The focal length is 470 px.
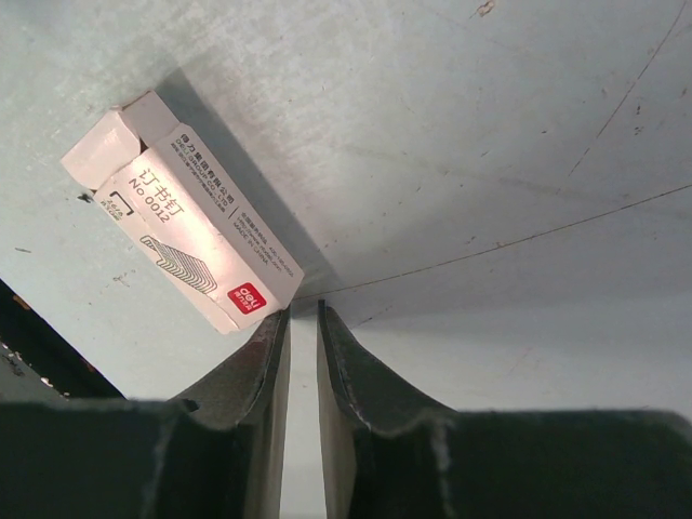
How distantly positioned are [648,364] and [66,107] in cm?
17.7

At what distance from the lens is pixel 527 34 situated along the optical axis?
0.093 meters

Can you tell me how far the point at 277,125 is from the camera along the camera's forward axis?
114mm

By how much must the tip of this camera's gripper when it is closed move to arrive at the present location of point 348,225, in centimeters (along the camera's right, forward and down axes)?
(1.5, -2.1, -2.6)

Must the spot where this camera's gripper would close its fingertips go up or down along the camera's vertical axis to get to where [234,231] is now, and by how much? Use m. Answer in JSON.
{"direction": "up", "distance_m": 0.024}

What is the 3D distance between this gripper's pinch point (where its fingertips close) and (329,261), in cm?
2.2

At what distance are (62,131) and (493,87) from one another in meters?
0.115

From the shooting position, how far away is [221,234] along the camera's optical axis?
0.115 meters

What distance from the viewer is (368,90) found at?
0.105m

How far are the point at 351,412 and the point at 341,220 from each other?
0.068 metres

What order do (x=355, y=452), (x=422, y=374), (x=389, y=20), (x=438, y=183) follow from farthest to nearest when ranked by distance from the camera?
(x=422, y=374) → (x=438, y=183) → (x=389, y=20) → (x=355, y=452)

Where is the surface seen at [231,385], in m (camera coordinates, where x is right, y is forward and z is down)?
(-0.020, 0.081, 0.022)

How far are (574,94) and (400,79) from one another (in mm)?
35

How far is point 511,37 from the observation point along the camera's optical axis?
0.094m

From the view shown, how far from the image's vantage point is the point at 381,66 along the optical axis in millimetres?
101

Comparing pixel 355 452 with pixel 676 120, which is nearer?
pixel 355 452

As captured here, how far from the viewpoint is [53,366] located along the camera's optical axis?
21.2 centimetres

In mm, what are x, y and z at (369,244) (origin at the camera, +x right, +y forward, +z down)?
(6, 130, -4)

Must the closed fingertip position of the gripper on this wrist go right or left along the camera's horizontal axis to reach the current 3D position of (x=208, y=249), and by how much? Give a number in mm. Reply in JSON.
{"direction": "left", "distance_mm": 21}

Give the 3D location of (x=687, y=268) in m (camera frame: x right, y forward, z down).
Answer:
(0.081, 0.117, 0.002)

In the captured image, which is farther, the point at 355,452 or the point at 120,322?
the point at 120,322

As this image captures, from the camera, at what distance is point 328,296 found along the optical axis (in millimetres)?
145

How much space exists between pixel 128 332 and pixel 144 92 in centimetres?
10.4

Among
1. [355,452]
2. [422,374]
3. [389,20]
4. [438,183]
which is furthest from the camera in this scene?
[422,374]

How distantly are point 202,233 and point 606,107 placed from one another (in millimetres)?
93

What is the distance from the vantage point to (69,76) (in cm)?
11.5

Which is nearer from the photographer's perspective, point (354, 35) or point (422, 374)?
point (354, 35)
